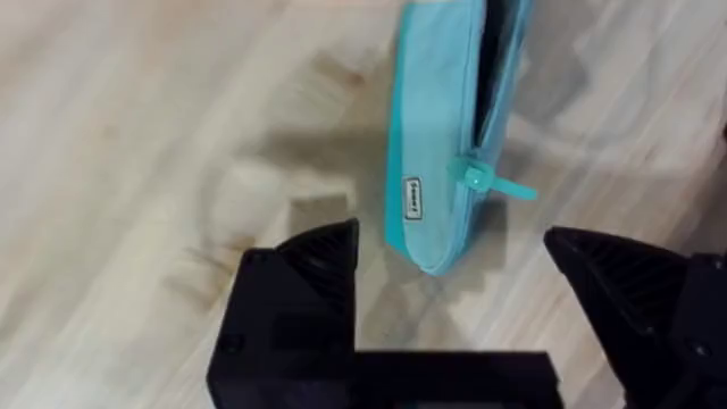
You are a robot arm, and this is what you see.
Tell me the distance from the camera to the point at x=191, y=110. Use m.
0.321 metres.
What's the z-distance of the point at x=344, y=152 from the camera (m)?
0.337 metres.
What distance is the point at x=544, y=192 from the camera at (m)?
0.357 metres.
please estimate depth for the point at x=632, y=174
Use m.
0.363 metres.
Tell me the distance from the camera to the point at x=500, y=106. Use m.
0.259 metres.
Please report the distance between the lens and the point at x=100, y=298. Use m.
0.331 metres.
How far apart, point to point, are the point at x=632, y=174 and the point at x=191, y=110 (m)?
0.375 metres.
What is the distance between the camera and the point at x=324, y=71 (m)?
0.328 metres.
